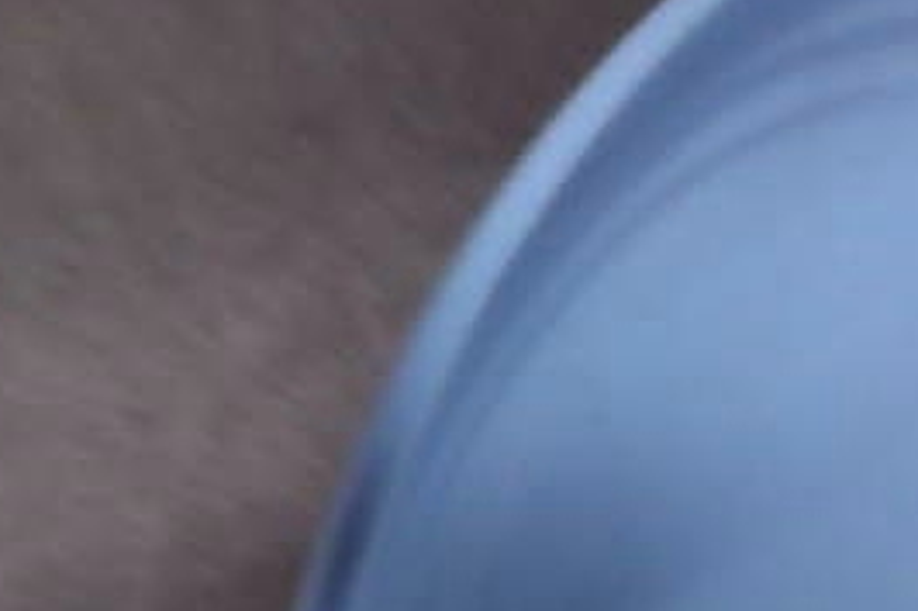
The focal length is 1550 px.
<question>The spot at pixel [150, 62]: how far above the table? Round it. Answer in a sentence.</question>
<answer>Measured up from the table, the spot at pixel [150, 62] is at 0.00 m.</answer>
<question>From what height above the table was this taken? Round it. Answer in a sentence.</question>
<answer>The lens's height over the table is 0.19 m.</answer>
